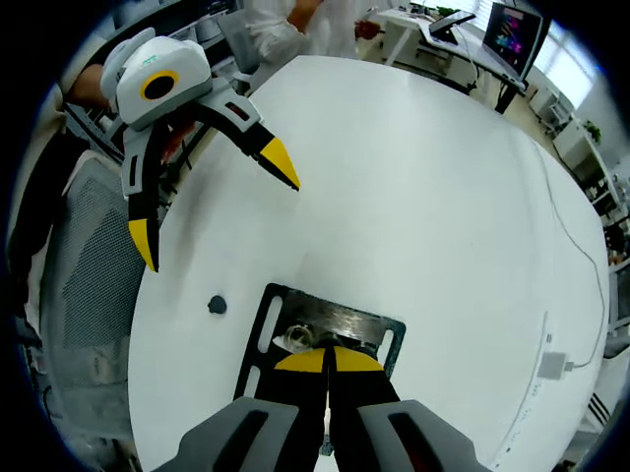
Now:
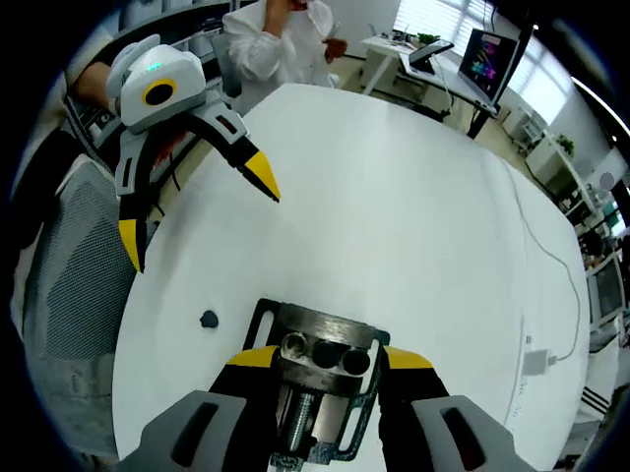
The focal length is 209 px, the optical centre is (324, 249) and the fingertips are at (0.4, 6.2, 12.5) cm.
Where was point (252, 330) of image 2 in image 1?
[260, 315]
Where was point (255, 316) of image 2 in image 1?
[263, 300]
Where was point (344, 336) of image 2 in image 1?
[352, 330]
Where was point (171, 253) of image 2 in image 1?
[185, 238]
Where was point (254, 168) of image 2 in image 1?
[270, 156]
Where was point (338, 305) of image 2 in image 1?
[350, 293]
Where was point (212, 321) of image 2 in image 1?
[220, 306]
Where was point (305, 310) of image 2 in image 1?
[314, 300]
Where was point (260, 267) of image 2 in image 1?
[270, 251]
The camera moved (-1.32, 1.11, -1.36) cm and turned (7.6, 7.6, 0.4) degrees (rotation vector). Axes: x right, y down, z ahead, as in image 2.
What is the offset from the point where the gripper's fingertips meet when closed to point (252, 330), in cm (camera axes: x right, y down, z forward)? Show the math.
Same point in image 1: (260, 315)
Lens distortion: too large to triangulate
Depth by eye ≈ 17.8 cm
Right of the camera ≈ -6.8 cm
Down from the camera ≈ 7.7 cm
Offset = (right, down, depth) - fingertips = (-6.8, 7.7, 17.8) - (0.4, 6.2, 12.5) = (-7.2, 1.5, 5.3) cm
Between the fingers? no
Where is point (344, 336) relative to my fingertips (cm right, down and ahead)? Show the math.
Same point in image 1: (352, 330)
Lens distortion: small
Corrected for the turn = (352, 330) rotated by (-7.6, -7.6, -0.4) degrees = (326, 363)
Shift in y = 363 - 336 = 27 px
Pixels from centre = 363 - 249 = 114 px
Depth = (focal length * move down - pixels from centre * move ahead) / shift = (209 * 1.11 - 114 * (-1.36)) / 27 = (231.99 - (-155.04)) / 27 = 387.03 / 27 = 14.3 cm
Right of the camera ≈ 1.4 cm
Down from the camera ≈ 6.4 cm
Offset = (right, down, depth) - fingertips = (1.4, 6.4, 14.3) - (0.4, 6.2, 12.5) = (1.0, 0.2, 1.8) cm
Between the fingers? no
